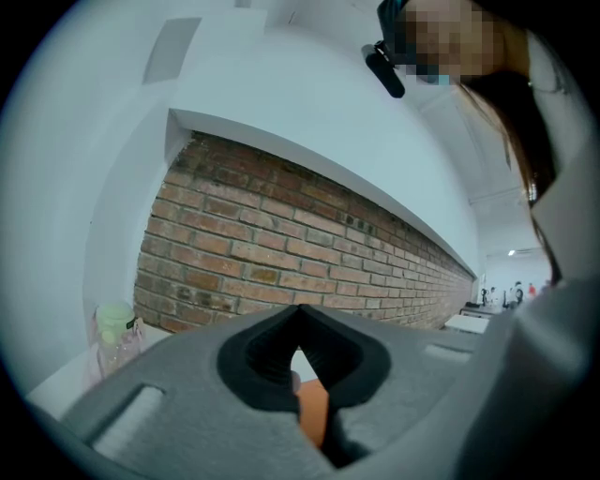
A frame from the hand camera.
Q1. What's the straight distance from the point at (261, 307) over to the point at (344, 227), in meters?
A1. 0.452 m

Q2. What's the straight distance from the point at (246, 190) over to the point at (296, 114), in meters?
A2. 0.312 m

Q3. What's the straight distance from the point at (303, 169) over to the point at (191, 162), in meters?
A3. 0.419 m

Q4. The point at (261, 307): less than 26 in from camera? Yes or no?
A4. yes

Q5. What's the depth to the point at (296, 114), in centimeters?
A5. 38.4 cm

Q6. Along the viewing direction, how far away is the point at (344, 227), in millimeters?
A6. 589 mm

